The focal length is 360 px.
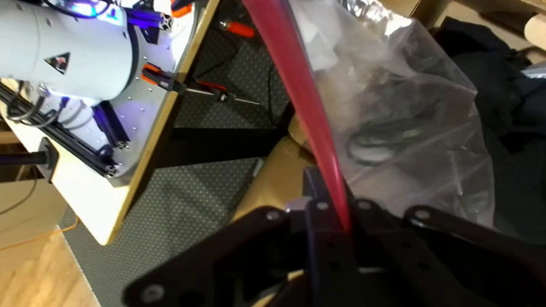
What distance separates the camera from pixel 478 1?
487 mm

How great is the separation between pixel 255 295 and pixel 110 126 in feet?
2.04

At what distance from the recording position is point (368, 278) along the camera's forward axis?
0.10m

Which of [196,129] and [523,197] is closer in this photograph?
[523,197]

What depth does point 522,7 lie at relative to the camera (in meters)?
0.39

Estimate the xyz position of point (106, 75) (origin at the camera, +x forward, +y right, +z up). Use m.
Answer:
(0.595, -0.281, 0.132)

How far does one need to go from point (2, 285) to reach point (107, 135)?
9.848 feet

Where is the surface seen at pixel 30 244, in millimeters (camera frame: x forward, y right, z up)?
(2259, -1580, -591)

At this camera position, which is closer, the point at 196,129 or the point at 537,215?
the point at 537,215

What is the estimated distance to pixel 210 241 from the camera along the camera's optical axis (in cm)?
10.6

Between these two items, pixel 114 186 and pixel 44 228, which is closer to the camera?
pixel 114 186

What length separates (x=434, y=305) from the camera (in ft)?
0.25

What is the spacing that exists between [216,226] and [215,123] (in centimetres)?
45.5

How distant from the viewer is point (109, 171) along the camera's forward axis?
0.67 meters

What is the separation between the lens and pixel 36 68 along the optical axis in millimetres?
519

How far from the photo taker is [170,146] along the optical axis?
78.4cm

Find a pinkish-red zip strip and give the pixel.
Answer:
(295, 80)

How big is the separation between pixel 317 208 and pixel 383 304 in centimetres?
4.6
